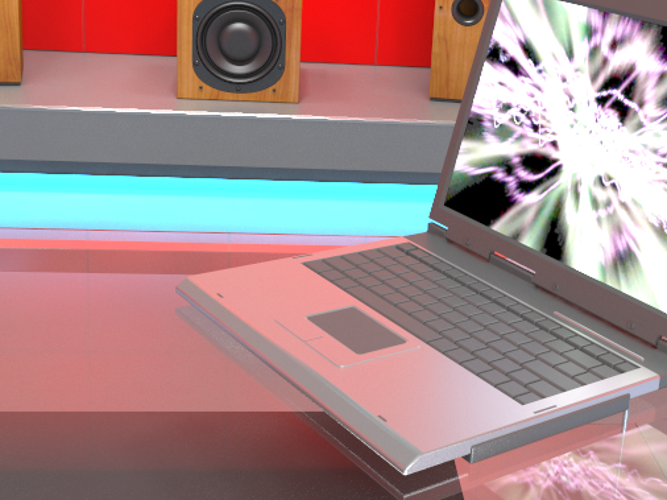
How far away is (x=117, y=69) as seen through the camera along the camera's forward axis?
12.7 feet

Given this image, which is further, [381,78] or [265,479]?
[381,78]

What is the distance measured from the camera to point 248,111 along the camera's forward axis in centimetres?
342

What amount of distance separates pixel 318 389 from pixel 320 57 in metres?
3.36

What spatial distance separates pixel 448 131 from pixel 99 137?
0.99 meters

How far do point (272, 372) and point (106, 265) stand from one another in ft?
0.85

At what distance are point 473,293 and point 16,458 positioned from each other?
0.40 metres

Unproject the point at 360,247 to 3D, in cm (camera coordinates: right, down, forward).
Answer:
(3, 0, 110)

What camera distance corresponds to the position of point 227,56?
3490mm

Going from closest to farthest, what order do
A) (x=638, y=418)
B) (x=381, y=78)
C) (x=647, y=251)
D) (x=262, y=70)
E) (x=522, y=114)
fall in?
(x=638, y=418) → (x=647, y=251) → (x=522, y=114) → (x=262, y=70) → (x=381, y=78)

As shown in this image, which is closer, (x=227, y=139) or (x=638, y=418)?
(x=638, y=418)

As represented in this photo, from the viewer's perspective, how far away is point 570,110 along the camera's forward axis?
39.5 inches

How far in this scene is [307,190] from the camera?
3559mm

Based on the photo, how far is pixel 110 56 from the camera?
4049 mm

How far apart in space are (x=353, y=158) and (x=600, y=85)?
96.6 inches

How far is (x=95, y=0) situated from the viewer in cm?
402

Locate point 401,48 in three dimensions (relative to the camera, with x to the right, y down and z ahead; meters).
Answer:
(0.24, -0.71, 4.11)

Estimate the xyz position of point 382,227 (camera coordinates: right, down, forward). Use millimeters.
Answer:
(139, -63, 3273)

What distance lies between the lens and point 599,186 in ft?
3.18

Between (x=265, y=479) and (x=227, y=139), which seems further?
(x=227, y=139)

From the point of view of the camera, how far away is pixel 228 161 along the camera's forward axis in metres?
3.42

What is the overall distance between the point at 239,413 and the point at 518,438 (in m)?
0.20

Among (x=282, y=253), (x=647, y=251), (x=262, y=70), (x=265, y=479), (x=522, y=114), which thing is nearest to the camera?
(x=265, y=479)
